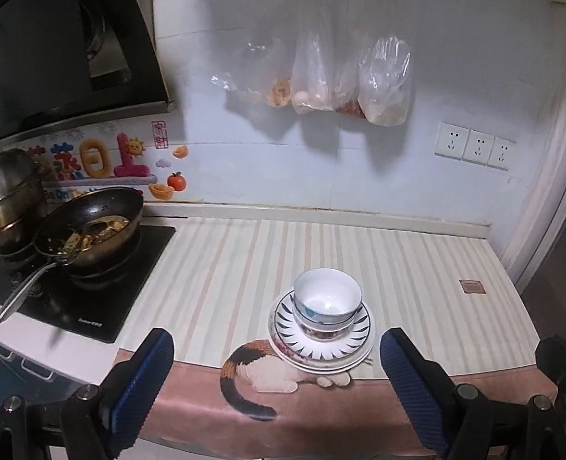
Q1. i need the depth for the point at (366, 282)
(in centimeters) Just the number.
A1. 69.6

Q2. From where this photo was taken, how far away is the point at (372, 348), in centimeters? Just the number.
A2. 54.5

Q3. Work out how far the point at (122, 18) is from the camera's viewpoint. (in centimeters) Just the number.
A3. 42.5

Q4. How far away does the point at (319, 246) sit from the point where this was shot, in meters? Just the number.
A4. 0.805

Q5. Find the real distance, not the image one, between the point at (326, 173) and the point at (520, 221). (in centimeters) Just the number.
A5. 65.5

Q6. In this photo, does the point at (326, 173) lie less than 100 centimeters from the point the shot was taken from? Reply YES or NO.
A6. YES

